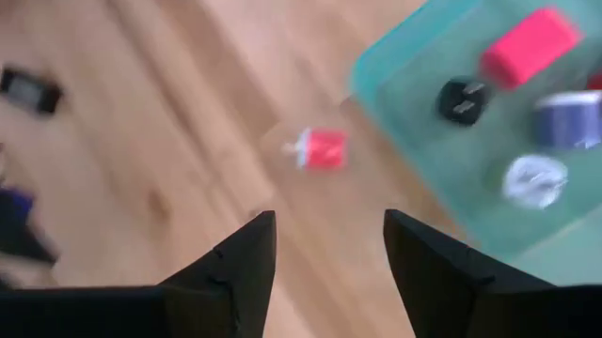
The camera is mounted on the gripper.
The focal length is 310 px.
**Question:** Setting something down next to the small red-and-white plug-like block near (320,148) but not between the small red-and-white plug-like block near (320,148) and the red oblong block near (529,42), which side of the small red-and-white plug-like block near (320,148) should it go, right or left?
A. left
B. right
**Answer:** A

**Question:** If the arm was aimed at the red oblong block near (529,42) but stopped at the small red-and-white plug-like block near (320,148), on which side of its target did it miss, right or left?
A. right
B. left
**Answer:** B

